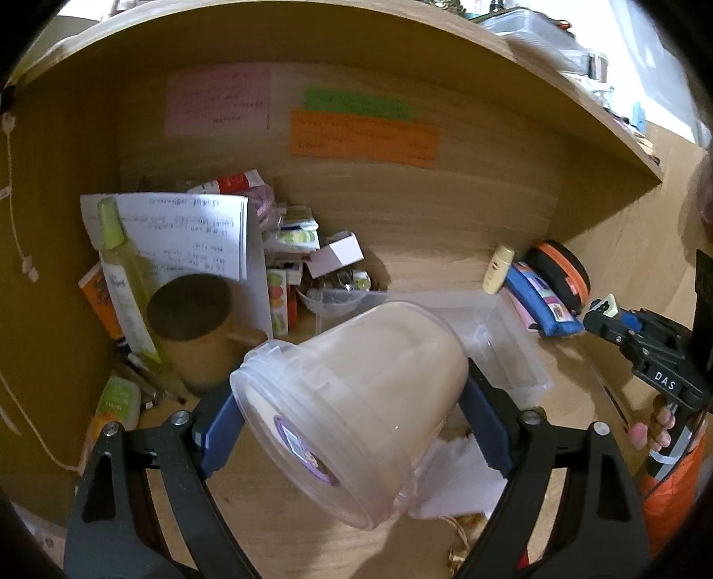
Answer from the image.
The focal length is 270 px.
Estimate how far the spot at (482, 289) lies from the spot at (564, 258) in the physical scene.
(A) 632 mm
(B) 339 mm
(C) 1179 mm
(D) 182 mm
=> D
Say the depth of the spot at (482, 289).
(A) 509 mm
(B) 1117 mm
=> A
Tell me the distance from the viewpoint to the spot at (455, 317).
(A) 373 mm
(B) 186 mm
(C) 263 mm
=> A
Distance to the spot at (580, 209) exceeds distance to the spot at (262, 513) by how much?
(A) 120 mm
(B) 367 mm
(C) 210 mm
=> C
What depth would a depth sensor at the camera report for the spot at (158, 355)?
(A) 369 mm
(B) 253 mm
(C) 174 mm
=> B
Checking: how far is the spot at (564, 258) from my camera right now?
(A) 392 mm
(B) 90 mm
(C) 188 mm
=> A
How much distance separates the camera from the spot at (298, 228)?
(A) 172 mm
(B) 583 mm
(C) 1075 mm
(D) 316 mm
=> D
Based on this photo, what's the distance between the spot at (262, 513) and the spot at (455, 317)?
(A) 1371 mm
(B) 343 mm
(C) 686 mm
=> B
